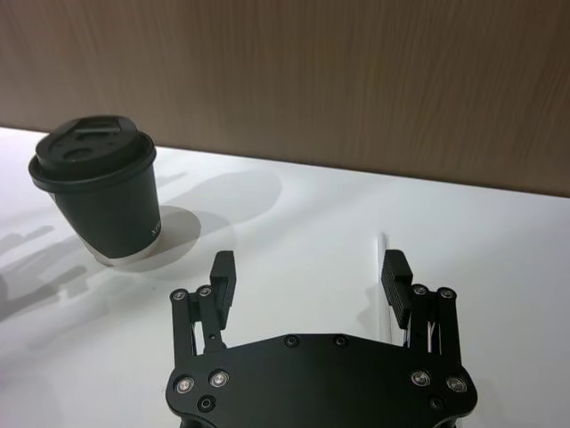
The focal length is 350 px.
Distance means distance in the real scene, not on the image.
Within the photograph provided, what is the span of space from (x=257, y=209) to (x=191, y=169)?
4.69 inches

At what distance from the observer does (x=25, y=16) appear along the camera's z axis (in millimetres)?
424

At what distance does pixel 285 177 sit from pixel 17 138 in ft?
1.440

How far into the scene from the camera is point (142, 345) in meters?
0.243

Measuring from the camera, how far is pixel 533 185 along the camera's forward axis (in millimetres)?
367

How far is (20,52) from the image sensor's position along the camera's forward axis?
45.9 centimetres

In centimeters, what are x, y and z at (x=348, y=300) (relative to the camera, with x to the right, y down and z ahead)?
(4.9, 6.9, 27.5)

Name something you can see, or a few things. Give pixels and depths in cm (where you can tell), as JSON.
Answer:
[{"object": "cup", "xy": [99, 187], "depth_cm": 24.2}, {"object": "straw", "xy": [384, 294]}]

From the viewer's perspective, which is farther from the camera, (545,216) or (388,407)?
(545,216)

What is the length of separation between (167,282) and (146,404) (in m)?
0.098

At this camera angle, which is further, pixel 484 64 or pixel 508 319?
pixel 484 64

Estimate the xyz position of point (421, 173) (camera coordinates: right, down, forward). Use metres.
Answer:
(0.153, -0.046, 0.395)

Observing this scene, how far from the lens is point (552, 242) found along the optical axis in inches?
12.68

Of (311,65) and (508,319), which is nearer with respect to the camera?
(508,319)

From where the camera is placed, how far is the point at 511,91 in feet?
1.067

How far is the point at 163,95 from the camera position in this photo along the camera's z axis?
42.9 centimetres

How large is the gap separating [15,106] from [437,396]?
2.161 ft

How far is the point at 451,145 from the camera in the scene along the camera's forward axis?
1.208ft
